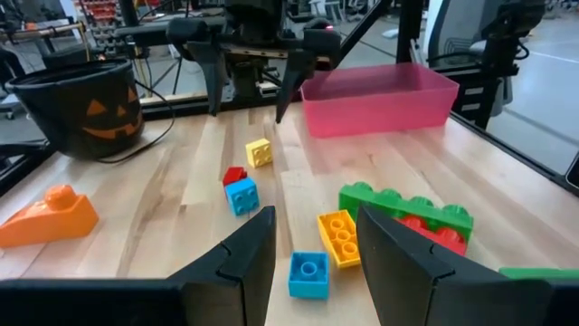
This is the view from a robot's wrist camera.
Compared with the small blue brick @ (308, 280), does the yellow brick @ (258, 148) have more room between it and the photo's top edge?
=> No.
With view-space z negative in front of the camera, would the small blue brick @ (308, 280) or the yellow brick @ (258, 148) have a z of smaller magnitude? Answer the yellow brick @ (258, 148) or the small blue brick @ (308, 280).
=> The small blue brick.
